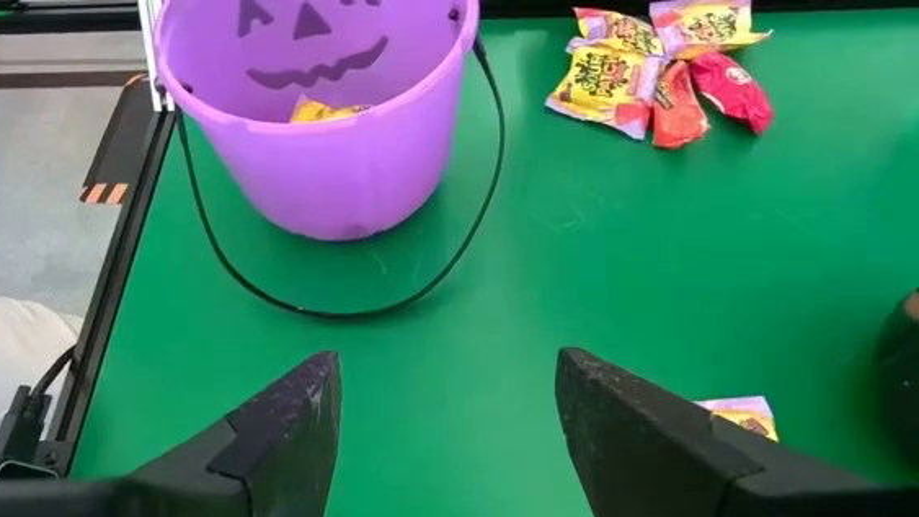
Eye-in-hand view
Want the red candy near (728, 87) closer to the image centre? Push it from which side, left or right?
right
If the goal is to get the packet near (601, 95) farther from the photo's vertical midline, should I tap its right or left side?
left
